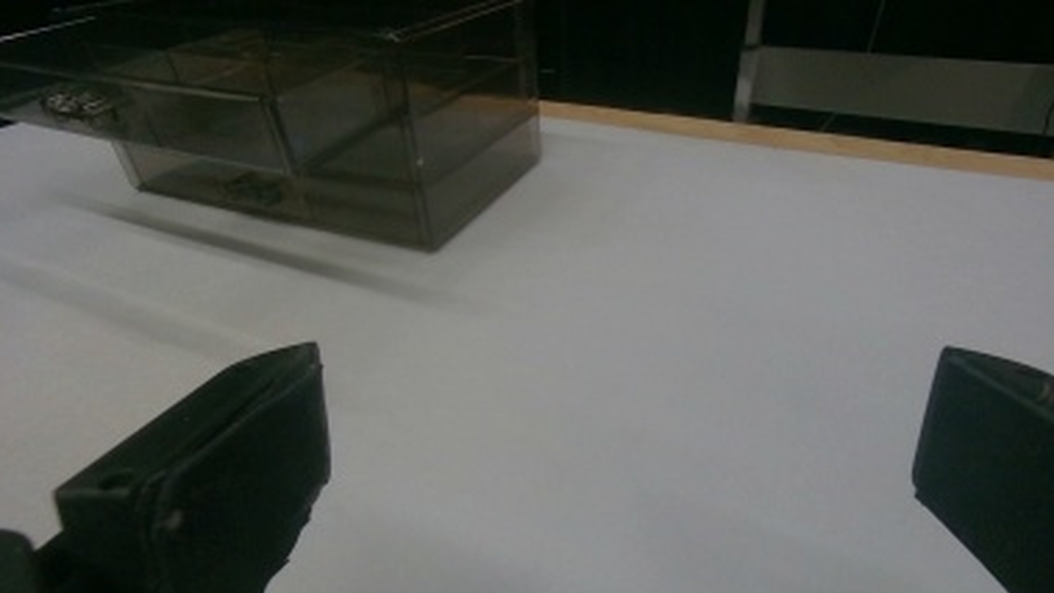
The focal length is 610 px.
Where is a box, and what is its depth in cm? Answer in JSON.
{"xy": [326, 115], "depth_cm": 24.2}
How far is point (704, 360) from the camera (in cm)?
24.5
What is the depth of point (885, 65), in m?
1.445
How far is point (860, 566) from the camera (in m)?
0.172
